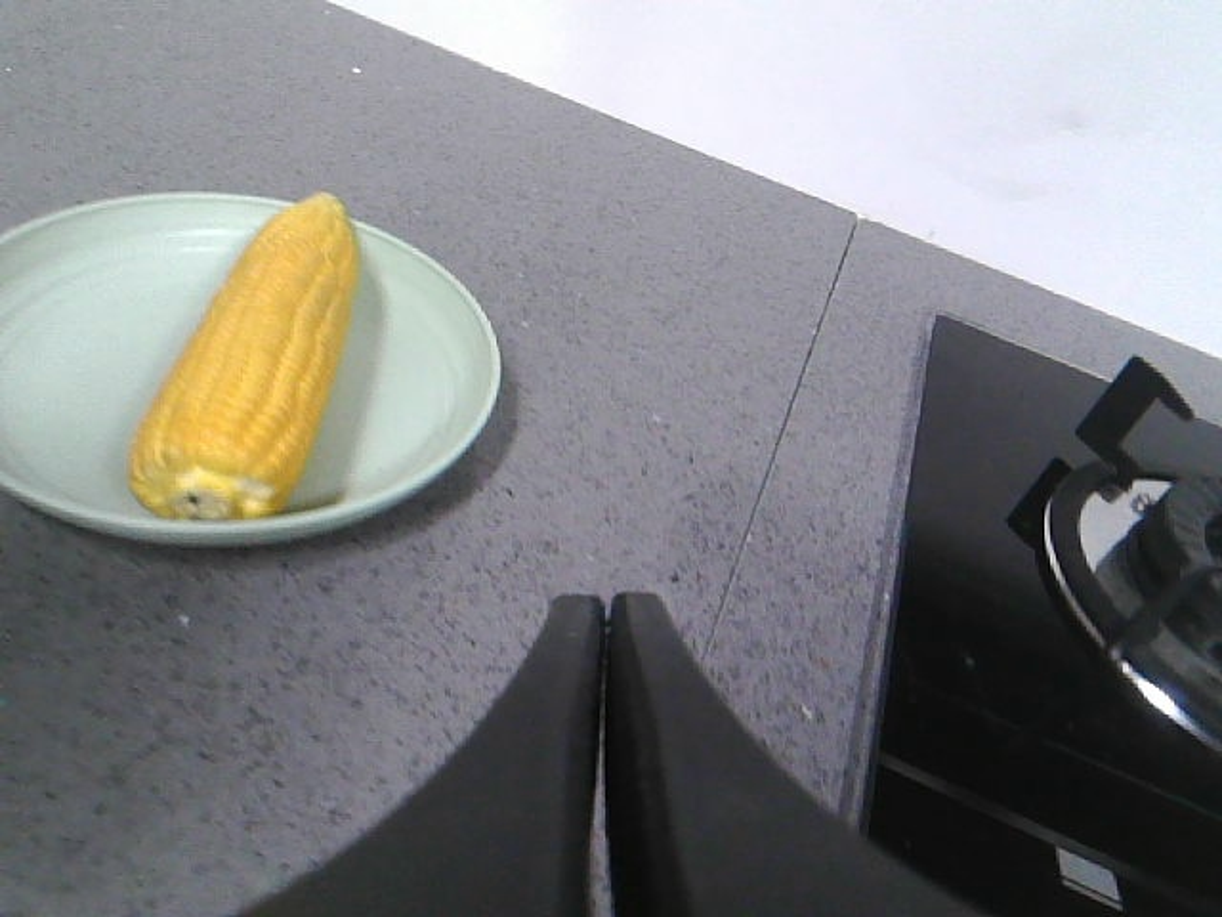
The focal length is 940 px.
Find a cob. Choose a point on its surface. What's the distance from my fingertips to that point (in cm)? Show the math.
Where the fingertips would meet: at (611, 665), depth ≈ 12.0 cm
Cob: at (222, 444), depth ≈ 28.0 cm
Forward = object depth - fingertip depth = 28.0 - 12.0 = 16.0 cm
Right of the fingertips ≈ -11.5 cm
Down from the fingertips ≈ -2.6 cm
Straight-line distance = √(forward² + right² + down²) = √(16.0² + (-11.5)² + (-2.6)²) = 19.9 cm
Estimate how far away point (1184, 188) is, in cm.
57.2
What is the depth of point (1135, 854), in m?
0.306
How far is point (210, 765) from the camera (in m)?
0.257
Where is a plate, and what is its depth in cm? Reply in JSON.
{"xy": [107, 281], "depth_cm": 37.7}
